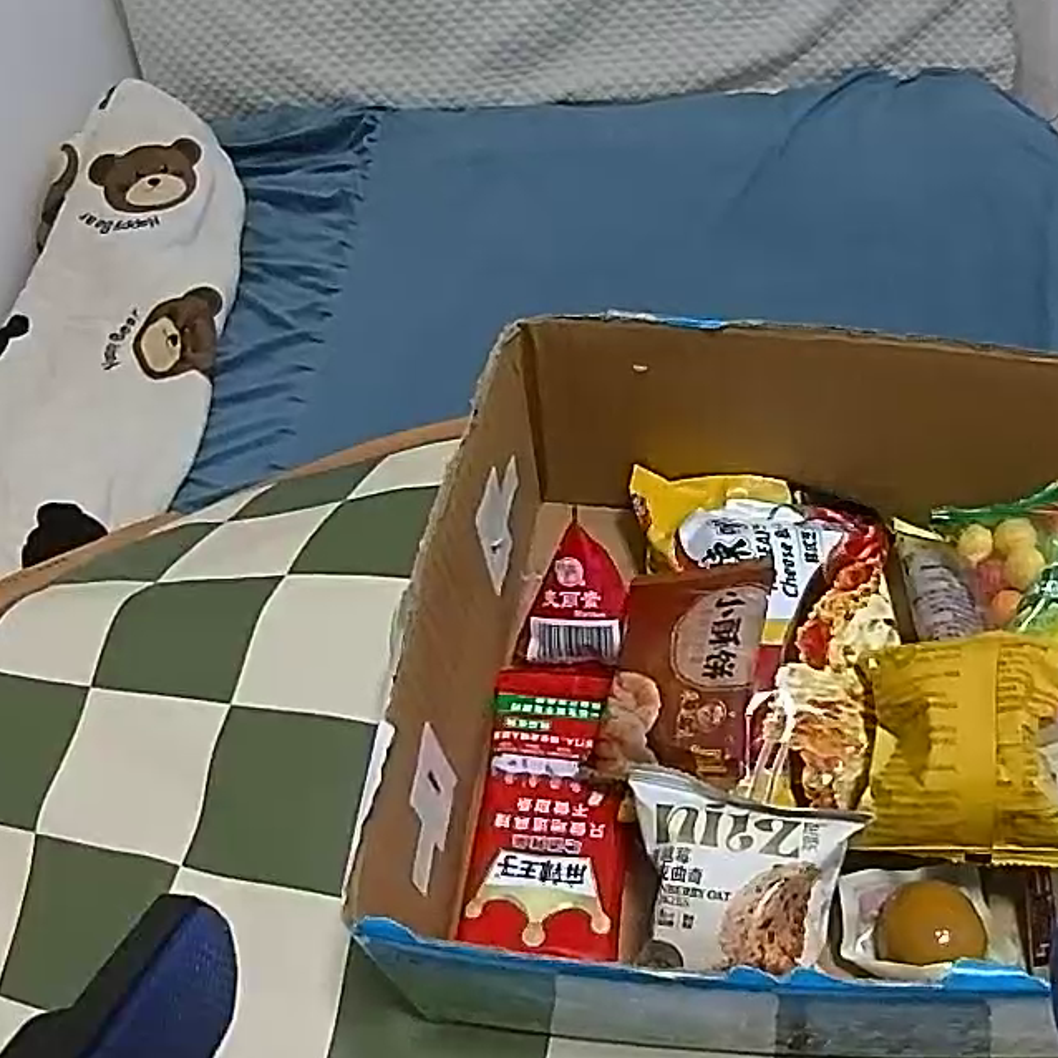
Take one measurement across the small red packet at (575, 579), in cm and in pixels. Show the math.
True size ≈ 5.6 cm
Endpoints: (569, 663), (579, 524)
Size in pixels = sqrt((579 - 569)^2 + (663 - 524)^2) = 139 px
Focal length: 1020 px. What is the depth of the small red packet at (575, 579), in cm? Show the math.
Distance from the camera = focal length * true size / size in pixels = 1020 * 5.6 / 139 = 41.1 cm
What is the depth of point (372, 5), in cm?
147.1
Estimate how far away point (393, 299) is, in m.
1.247
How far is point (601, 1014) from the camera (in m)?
0.299
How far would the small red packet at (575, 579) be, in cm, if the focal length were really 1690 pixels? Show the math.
Distance from the camera = focal length * true size / size in pixels = 1690 * 5.6 / 139 = 68.1 cm
